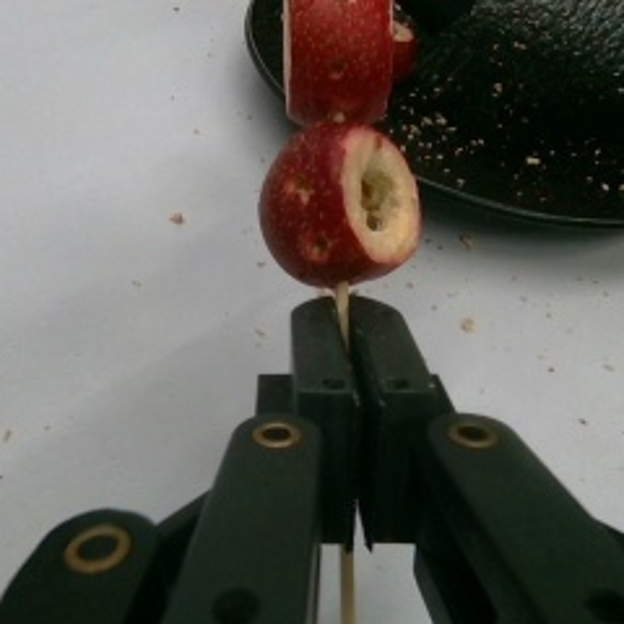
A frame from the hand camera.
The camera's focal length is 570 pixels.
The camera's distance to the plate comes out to 232 mm.
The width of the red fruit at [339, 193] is 24 mm.
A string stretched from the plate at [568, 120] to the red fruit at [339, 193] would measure 200 mm.
